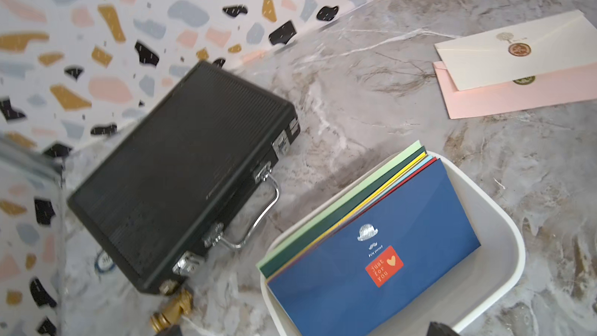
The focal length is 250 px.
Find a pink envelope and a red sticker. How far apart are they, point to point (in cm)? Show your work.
Pink envelope: at (591, 82), depth ≈ 35.6 cm
Red sticker: at (385, 265), depth ≈ 27.2 cm
Difference in the image plane ≈ 38.5 cm
Depth difference = 35.6 − 27.2 = 8.4 cm
Straight-line distance = √(difference in the image plane² + depth difference²) = √(38.5² + 8.4²) = 39.4 cm
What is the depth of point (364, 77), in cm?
43.5
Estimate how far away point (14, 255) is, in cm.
40.8
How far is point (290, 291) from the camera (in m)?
0.258
